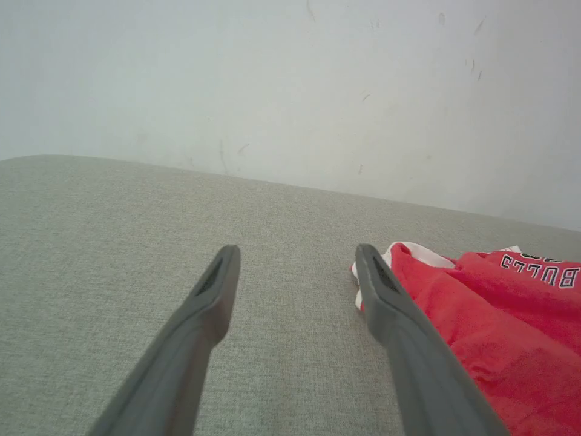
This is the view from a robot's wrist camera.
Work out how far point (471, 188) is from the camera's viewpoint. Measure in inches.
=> around 23.1 inches
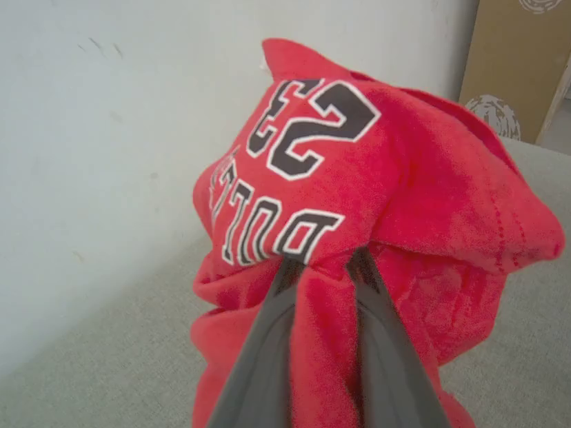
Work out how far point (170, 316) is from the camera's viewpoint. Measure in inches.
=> around 14.1 inches
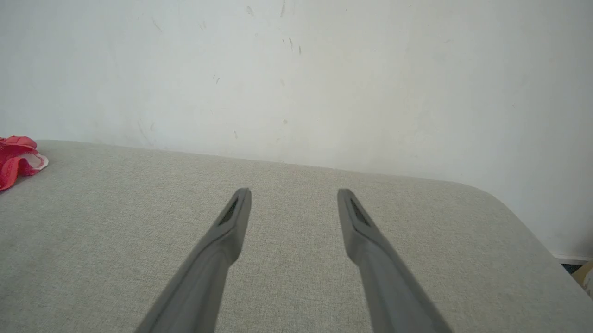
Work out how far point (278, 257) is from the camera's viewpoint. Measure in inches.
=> around 10.0 inches
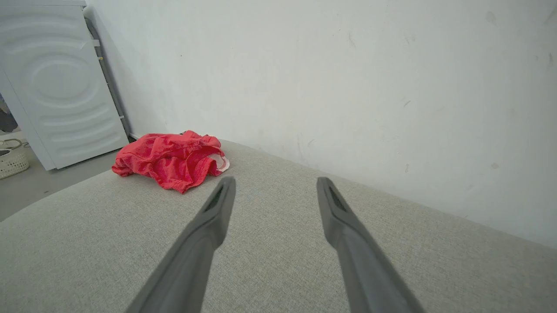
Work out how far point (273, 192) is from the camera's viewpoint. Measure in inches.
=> around 13.2 inches
